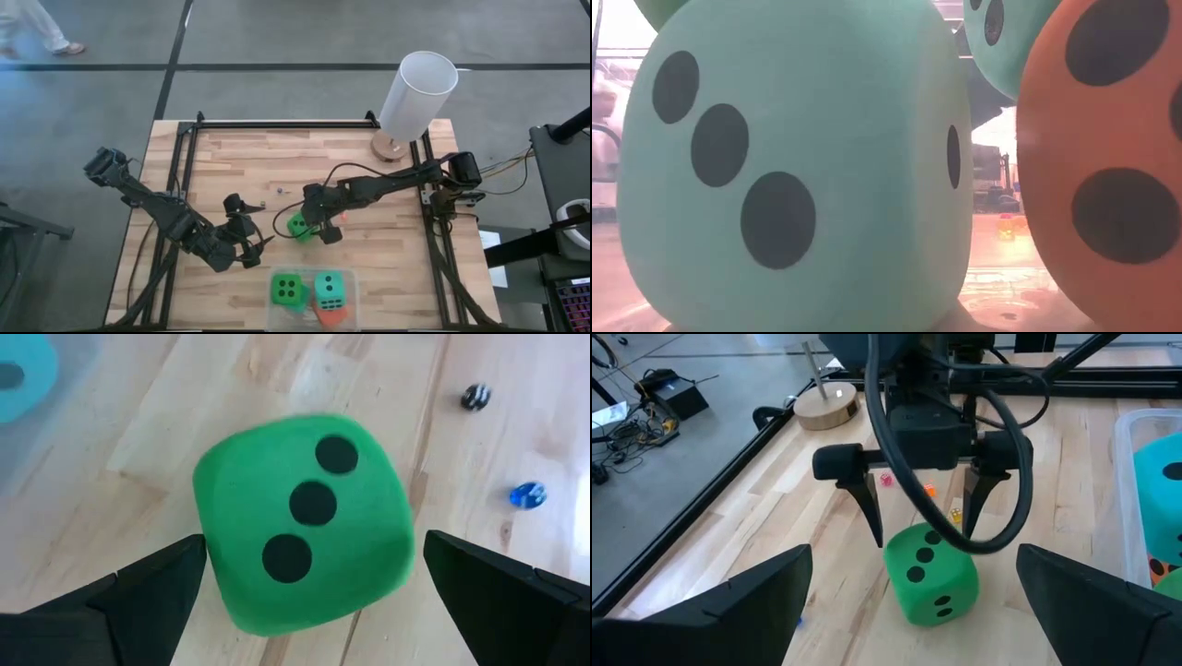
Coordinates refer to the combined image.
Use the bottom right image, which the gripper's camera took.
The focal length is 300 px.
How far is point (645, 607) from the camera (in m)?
0.40
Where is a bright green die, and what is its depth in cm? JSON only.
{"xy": [930, 575], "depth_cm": 27.1}
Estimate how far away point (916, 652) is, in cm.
30.4
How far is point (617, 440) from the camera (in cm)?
282.0
